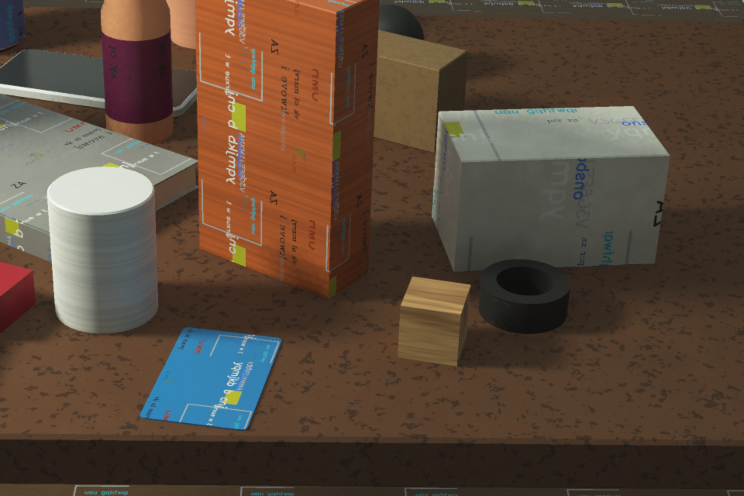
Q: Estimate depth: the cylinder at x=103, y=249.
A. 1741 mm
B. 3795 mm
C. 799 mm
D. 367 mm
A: C.
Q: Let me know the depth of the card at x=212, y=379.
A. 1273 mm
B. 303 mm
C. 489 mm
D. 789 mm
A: D.
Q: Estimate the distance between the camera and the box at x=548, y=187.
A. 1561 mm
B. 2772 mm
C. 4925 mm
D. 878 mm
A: D.
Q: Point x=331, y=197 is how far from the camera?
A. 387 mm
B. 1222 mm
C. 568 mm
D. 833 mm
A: D.
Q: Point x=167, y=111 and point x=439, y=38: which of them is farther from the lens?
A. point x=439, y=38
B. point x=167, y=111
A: A.
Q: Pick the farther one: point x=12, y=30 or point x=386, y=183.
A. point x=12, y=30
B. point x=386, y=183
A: A.
